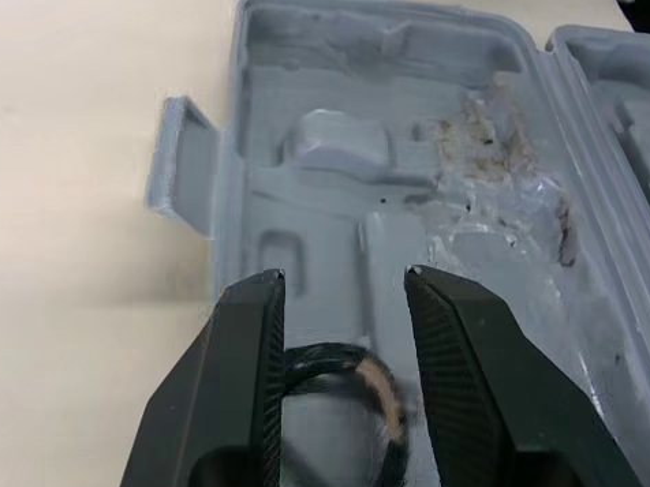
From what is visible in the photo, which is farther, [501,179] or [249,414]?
[501,179]

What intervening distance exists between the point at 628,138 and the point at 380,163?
0.100 m

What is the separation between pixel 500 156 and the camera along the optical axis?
0.198 meters

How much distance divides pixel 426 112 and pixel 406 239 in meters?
0.074

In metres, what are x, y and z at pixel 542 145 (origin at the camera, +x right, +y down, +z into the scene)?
(0.076, -0.035, 0.189)

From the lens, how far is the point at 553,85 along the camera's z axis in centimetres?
20.4

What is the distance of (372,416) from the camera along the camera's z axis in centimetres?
13.7

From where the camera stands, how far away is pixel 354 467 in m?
0.132

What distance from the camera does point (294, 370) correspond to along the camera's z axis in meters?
0.136

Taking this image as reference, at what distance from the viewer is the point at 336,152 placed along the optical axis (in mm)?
176

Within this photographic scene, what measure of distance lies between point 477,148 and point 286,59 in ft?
0.276

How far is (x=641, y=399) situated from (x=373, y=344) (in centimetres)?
7.3

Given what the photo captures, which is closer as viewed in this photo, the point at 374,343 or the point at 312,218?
the point at 374,343

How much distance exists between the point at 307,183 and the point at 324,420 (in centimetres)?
8.1

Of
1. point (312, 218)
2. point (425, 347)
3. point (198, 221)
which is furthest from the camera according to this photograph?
point (312, 218)

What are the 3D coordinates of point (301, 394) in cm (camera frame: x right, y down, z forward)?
(-0.6, 3.9, 13.8)

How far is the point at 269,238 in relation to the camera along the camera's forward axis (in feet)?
0.560

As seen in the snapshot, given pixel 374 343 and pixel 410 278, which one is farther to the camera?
pixel 374 343

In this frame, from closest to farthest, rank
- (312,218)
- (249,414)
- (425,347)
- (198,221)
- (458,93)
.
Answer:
(249,414), (425,347), (198,221), (312,218), (458,93)

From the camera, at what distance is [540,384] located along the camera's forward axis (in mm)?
65

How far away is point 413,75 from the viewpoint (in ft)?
0.726

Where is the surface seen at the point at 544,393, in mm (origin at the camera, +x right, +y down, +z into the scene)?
(26, 18, 64)

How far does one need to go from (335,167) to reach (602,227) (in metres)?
0.088
